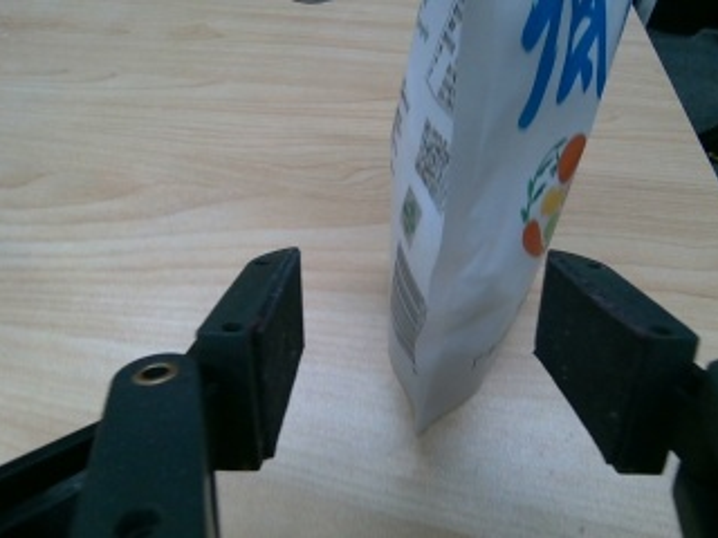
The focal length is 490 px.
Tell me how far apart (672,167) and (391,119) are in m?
0.145

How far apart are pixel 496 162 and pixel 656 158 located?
0.204 meters

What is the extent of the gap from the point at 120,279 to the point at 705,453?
0.196 m

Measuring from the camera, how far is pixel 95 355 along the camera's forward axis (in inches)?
6.87

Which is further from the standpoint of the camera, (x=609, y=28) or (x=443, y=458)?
(x=443, y=458)

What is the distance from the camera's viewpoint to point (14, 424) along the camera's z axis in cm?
15.9

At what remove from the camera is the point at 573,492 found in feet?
0.455

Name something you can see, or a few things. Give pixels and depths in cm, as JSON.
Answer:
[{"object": "carton", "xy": [479, 169], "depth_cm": 8.0}]

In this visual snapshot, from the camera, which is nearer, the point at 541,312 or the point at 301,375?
the point at 541,312

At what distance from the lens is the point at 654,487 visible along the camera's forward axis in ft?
0.454

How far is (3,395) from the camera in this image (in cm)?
16.5

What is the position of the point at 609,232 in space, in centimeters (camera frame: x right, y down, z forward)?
(10.9, -1.6, 20.7)

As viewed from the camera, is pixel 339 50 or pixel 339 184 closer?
pixel 339 184

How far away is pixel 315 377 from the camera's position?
0.166 m

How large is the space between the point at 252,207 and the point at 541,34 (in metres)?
0.162

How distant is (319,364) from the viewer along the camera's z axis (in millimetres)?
170

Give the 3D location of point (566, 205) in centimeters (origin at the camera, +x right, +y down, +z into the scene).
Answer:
(9.5, -2.9, 21.9)

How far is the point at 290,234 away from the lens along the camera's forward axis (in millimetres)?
211
